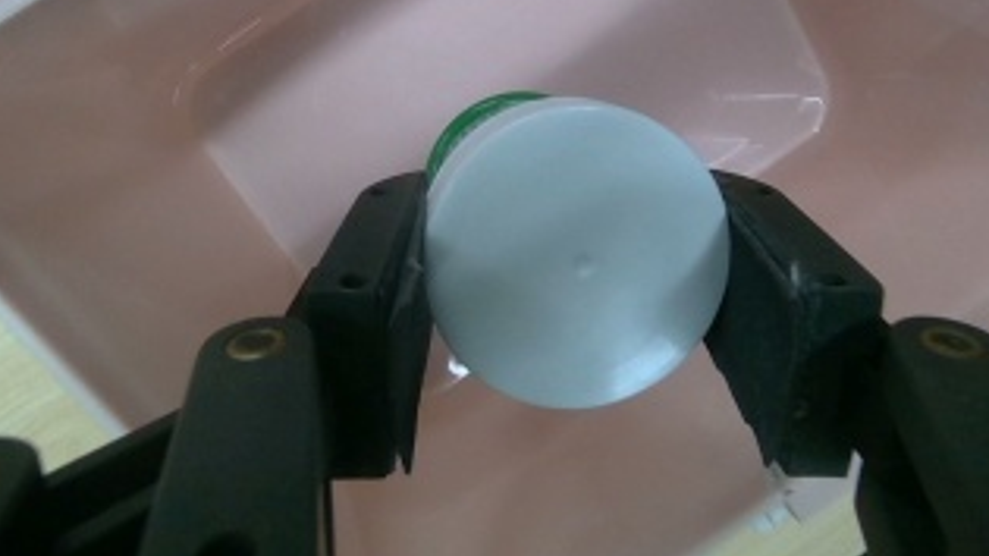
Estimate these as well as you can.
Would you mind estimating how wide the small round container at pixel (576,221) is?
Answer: 3.9 cm
